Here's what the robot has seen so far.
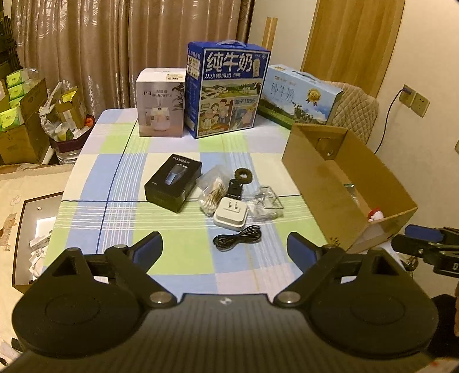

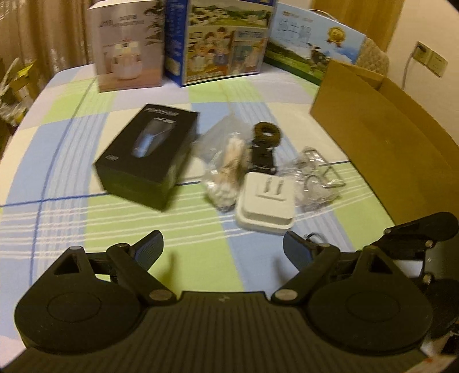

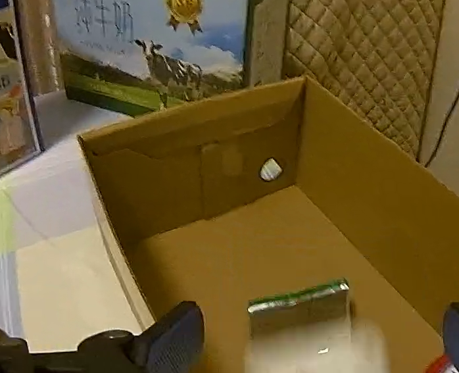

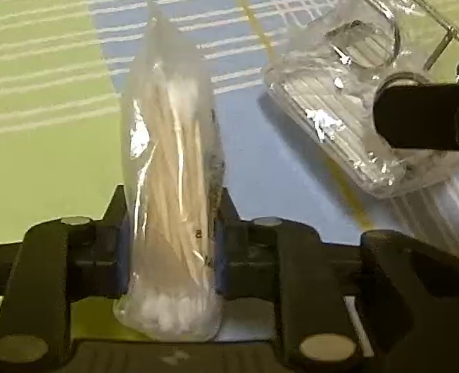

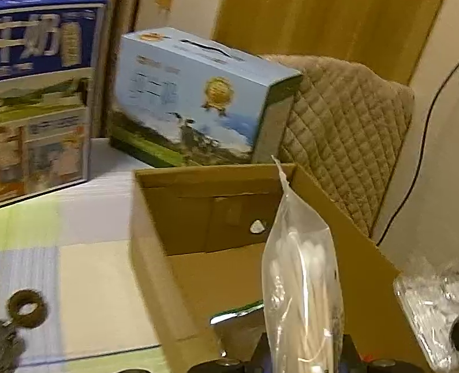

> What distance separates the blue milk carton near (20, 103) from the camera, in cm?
50.6 cm
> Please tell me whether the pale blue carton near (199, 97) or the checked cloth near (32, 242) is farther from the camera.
the pale blue carton
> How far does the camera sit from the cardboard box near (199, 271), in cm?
53.4 cm
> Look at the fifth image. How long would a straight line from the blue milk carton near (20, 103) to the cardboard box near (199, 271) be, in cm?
31.9 cm
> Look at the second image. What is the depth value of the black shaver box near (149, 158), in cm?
20.5 cm
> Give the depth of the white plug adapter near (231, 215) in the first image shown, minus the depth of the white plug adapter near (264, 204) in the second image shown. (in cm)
21.7 cm
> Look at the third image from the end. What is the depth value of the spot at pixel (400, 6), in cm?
76.3 cm
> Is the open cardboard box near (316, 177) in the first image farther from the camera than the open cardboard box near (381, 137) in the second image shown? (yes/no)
yes
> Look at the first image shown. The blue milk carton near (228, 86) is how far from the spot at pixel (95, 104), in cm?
135.4 cm
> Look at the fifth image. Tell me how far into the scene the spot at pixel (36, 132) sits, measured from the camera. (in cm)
54.4 cm
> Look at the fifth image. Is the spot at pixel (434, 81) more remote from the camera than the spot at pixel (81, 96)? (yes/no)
yes
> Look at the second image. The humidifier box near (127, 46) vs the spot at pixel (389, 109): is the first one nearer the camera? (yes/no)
no
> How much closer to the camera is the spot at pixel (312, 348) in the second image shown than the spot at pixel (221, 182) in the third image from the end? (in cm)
42.1 cm
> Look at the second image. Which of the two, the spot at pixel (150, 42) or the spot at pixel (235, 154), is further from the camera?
the spot at pixel (150, 42)
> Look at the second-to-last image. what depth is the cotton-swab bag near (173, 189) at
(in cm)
13.4 cm
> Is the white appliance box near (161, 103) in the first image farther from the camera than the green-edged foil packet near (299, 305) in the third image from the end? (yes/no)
yes
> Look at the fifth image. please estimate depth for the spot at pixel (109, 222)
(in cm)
58.0 cm
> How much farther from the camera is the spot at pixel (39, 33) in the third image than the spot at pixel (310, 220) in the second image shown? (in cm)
109.2 cm
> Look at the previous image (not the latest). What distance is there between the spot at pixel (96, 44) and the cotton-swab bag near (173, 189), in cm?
10.2 cm
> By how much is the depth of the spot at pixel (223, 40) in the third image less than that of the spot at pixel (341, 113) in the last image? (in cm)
37.6 cm
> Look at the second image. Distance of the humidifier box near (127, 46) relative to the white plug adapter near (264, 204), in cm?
34.7 cm
